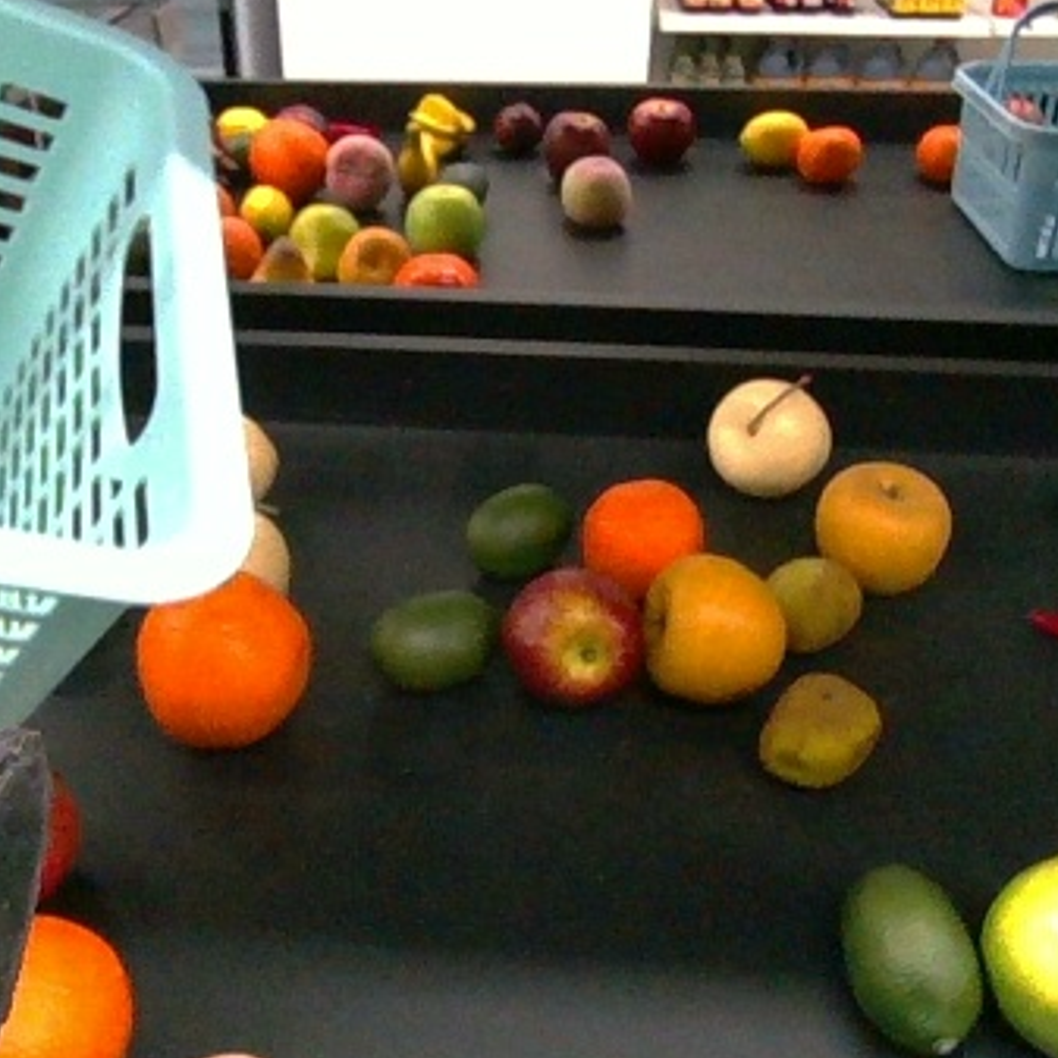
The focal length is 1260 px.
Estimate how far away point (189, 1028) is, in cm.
55.8
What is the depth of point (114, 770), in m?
0.692
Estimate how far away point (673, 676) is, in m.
0.724
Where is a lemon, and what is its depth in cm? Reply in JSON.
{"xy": [770, 136], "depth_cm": 167.3}
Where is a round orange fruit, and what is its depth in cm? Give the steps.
Pixel: (714, 626)
Edge pixels: (715, 554), (715, 701)
Apparent size = 701 - 554 = 147 px
Physical size ≈ 8.8 cm
Depth = focal length × physical size / apparent size = 1260 × 8.8 / 147 = 75.4 cm
